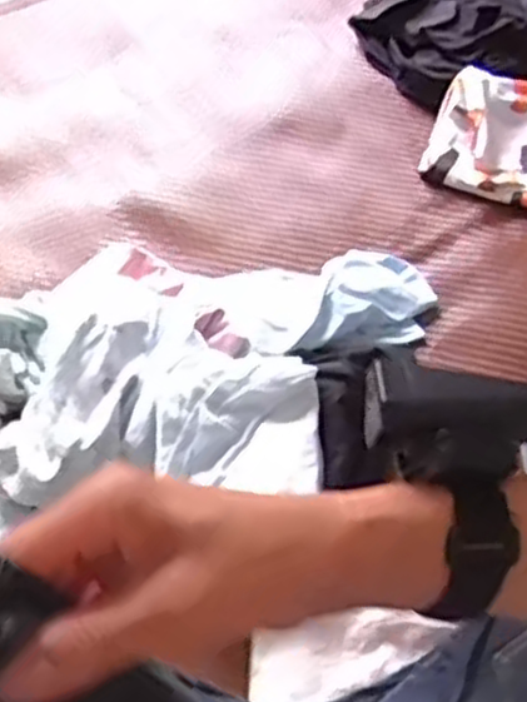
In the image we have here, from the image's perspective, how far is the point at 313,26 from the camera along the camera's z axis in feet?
4.423

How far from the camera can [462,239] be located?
3.760 ft

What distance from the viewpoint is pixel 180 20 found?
139.8 cm

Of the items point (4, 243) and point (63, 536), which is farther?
point (4, 243)

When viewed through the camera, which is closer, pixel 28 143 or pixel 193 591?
pixel 193 591

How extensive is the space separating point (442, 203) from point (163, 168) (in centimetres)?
38.1

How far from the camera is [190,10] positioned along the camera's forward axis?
55.18 inches

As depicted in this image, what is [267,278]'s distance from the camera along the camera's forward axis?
1.133 metres

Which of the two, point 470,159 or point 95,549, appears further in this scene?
point 470,159

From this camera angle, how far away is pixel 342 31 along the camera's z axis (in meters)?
1.328

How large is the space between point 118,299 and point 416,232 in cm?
37.4

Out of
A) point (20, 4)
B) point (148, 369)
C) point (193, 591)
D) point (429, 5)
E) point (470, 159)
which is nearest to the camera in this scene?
point (193, 591)

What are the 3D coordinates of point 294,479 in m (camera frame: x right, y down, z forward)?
(0.034, 0.130, 0.958)

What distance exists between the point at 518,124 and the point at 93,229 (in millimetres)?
562

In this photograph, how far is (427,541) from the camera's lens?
338 mm

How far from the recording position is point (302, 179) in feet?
4.059

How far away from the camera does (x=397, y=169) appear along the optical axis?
1215 millimetres

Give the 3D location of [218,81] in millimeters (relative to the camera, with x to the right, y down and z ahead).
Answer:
(-60, -378, 1326)

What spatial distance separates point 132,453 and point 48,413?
0.094 meters

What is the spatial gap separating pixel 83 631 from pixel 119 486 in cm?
4.6

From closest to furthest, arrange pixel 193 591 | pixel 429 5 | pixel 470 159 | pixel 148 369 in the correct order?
pixel 193 591
pixel 148 369
pixel 470 159
pixel 429 5

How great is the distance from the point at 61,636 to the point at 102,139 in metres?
1.079

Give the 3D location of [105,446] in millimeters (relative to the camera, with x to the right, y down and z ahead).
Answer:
(-158, 96, 995)
